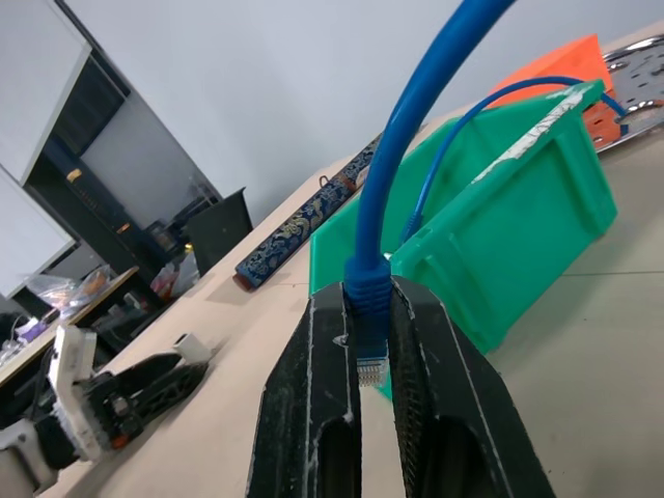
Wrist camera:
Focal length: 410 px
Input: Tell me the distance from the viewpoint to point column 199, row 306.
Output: Point column 199, row 306 sits about 60.8 centimeters away.
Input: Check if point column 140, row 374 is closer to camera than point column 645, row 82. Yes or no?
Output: No
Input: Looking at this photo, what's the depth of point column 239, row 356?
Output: Its depth is about 36.9 centimeters.
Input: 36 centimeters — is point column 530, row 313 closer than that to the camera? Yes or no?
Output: Yes
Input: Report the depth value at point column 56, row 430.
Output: The camera is 33.2 centimeters from point column 56, row 430.
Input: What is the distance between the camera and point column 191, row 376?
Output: Somewhere near 36.8 centimeters.
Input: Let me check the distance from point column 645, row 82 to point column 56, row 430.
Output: They're about 53.8 centimeters apart.
